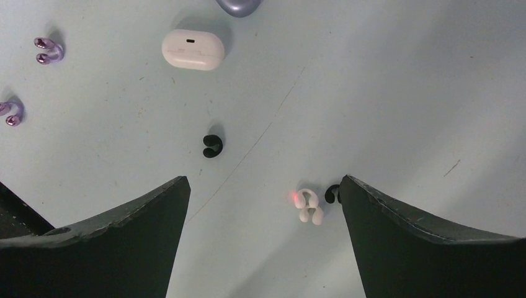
The left/right gap between the gripper fingers and the black earbud at pixel (213, 141) measures 6 cm to the left.
Along the tool axis, the black earbud at pixel (213, 141) sits beyond the tool tip by 12 cm.
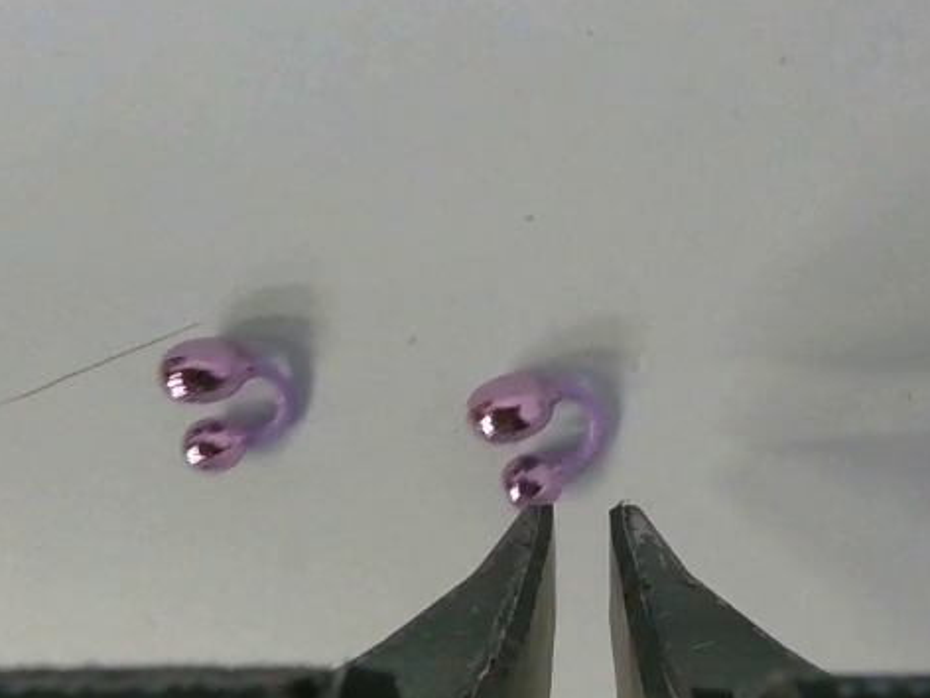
Along the tool axis, the lavender earbud at pixel (511, 405) sits beyond the tool tip by 3 cm.
